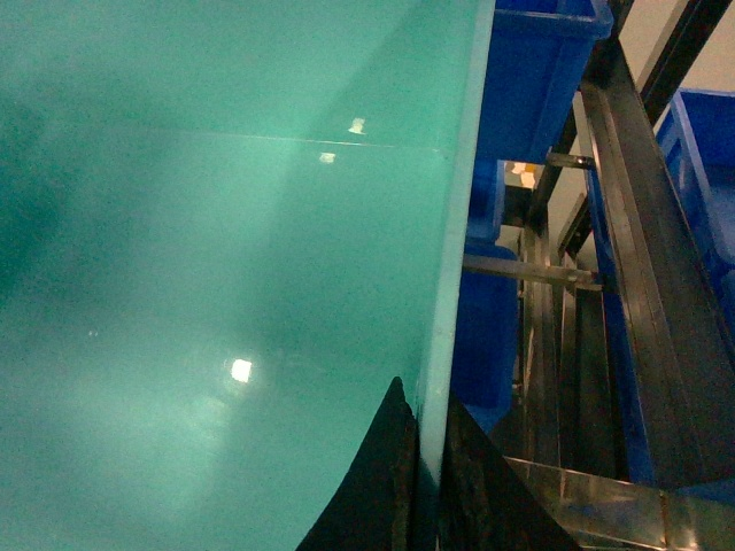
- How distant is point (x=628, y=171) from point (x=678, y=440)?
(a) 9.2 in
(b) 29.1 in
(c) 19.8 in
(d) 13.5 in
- d
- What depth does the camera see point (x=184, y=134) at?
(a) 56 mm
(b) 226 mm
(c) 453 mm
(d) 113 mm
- b
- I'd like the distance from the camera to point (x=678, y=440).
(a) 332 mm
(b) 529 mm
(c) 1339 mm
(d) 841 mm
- a
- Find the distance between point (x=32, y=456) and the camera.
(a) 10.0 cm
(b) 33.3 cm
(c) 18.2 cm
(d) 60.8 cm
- c
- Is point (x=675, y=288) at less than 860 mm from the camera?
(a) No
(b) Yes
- b
